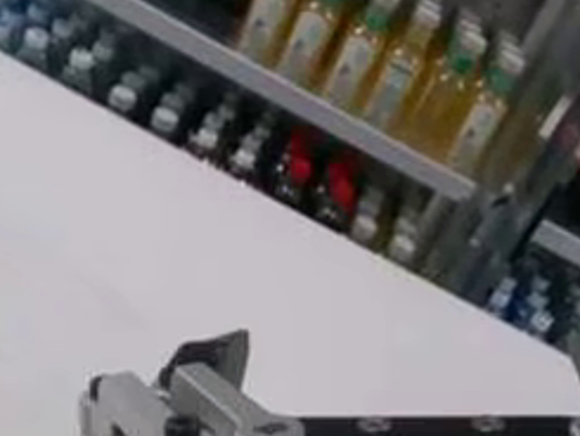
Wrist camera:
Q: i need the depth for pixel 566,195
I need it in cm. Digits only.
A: 119.9
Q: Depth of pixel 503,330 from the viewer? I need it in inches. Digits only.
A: 26.5
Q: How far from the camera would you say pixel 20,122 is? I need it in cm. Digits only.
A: 58.8
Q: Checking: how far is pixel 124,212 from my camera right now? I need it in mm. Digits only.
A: 557
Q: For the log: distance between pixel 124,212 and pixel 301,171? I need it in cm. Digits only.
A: 69.5
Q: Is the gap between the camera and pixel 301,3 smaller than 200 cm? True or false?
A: true
